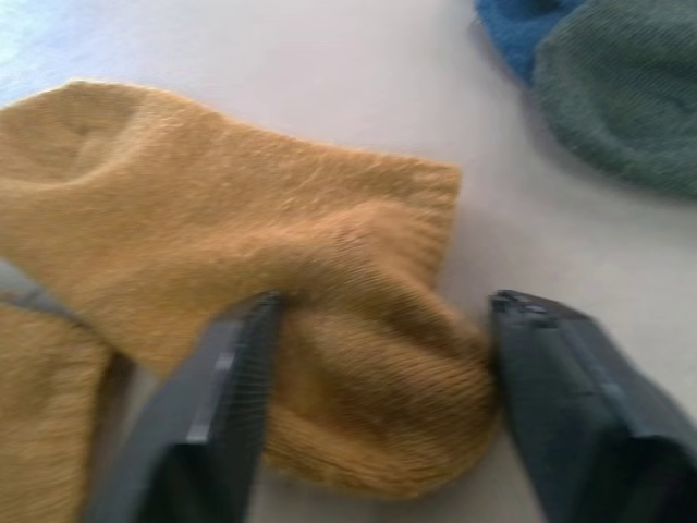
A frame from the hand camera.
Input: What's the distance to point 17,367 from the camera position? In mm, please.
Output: about 96 mm
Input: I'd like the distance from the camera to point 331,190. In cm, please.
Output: about 11.8 cm
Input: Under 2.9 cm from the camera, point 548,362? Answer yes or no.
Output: no
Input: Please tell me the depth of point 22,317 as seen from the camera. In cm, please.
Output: about 10.4 cm
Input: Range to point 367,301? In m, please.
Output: about 0.092 m
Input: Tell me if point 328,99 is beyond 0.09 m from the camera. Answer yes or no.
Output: yes
